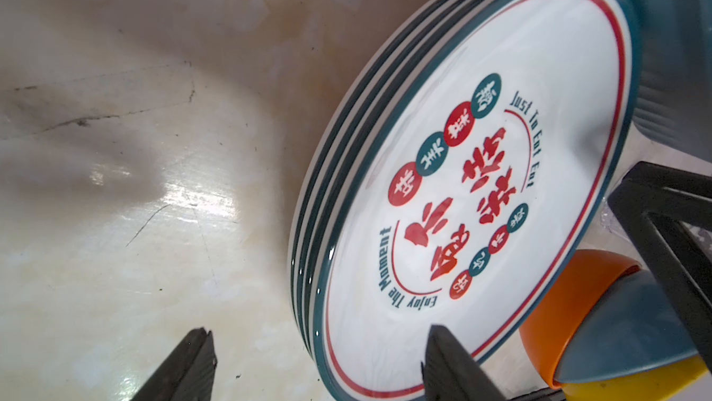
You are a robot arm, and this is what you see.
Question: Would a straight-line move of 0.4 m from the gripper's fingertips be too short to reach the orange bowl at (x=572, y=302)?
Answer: No

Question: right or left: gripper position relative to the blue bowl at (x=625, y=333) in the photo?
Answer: left

